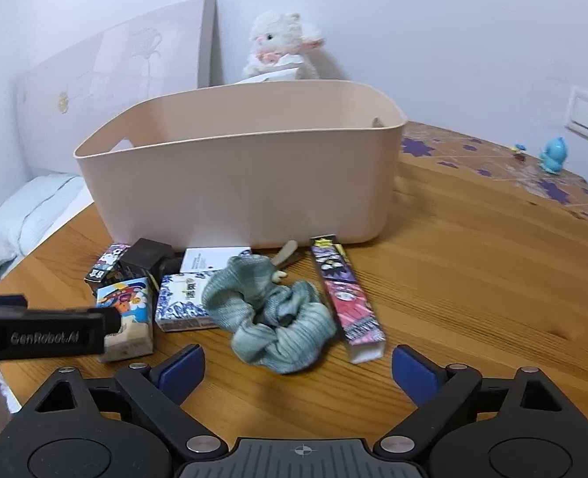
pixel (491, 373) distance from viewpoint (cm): 19.2
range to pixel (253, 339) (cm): 20.0
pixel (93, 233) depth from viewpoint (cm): 35.4
